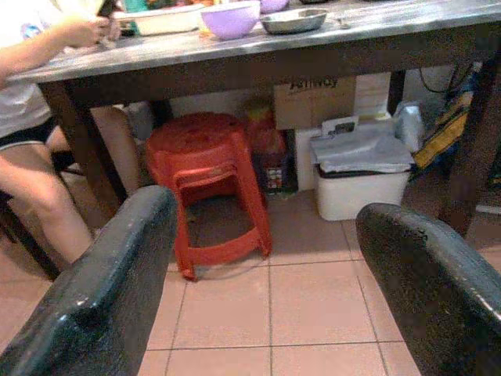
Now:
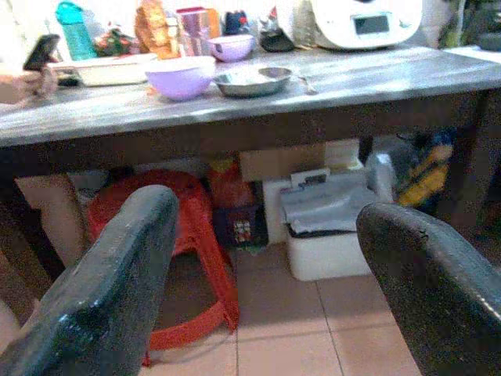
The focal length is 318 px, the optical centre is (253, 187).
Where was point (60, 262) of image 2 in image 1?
[123, 188]
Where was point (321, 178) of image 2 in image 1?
[349, 126]
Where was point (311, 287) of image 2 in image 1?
[337, 225]
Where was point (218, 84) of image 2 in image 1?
[263, 22]
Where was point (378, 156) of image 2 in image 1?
[406, 107]
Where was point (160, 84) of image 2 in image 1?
[212, 23]
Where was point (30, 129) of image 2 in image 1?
[108, 62]
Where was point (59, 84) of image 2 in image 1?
[121, 34]
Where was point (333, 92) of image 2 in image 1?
[364, 27]
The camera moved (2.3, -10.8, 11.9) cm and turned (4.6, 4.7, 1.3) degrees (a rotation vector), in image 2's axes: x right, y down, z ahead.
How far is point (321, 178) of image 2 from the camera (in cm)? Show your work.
Same point in image 1: (349, 126)
Lens distortion: small
Corrected for the turn = (349, 126) rotated by (-4.6, -4.7, -1.3) degrees = (319, 151)
Parallax in y = 151 - 178 = -27 px
Pixels from centre = 151 - 187 = -36 px
Depth = (focal length * move down - pixels from centre * move ahead) / parallax = (318 * (-10.8) - (-36) * 11.9) / (-27) = (-3434.4 - (-428.4)) / (-27) = -3006 / (-27) = 111.3 cm
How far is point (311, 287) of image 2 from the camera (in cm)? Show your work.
Same point in image 1: (337, 225)
Lens distortion: small
Corrected for the turn = (337, 225) rotated by (-4.6, -4.7, -1.3) degrees = (312, 249)
Parallax in y = 249 - 287 = -38 px
Pixels from centre = 249 - 187 = 62 px
Depth = (focal length * move down - pixels from centre * move ahead) / parallax = (318 * (-10.8) - 62 * 11.9) / (-38) = (-3434.4 - 737.8) / (-38) = -4172.2 / (-38) = 109.8 cm
